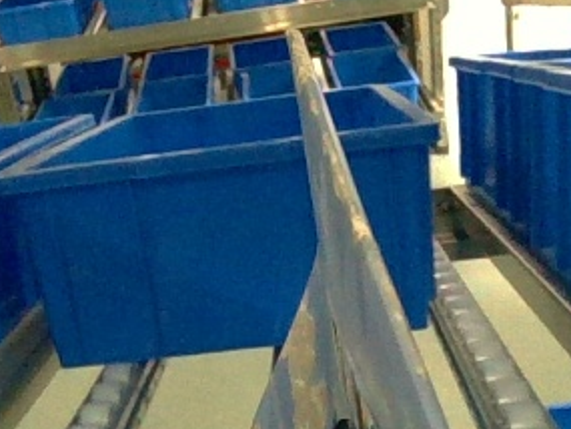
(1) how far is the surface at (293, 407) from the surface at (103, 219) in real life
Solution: roughly 50.7 centimeters
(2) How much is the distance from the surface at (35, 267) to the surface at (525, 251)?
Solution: roughly 45.8 centimeters
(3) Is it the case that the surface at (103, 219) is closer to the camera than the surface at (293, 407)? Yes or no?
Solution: no
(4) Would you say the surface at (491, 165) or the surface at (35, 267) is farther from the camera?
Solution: the surface at (491, 165)
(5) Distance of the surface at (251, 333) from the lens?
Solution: roughly 66.7 centimeters
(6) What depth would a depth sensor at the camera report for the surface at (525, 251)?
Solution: roughly 78.6 centimeters
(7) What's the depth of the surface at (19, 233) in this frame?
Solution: roughly 64.0 centimeters
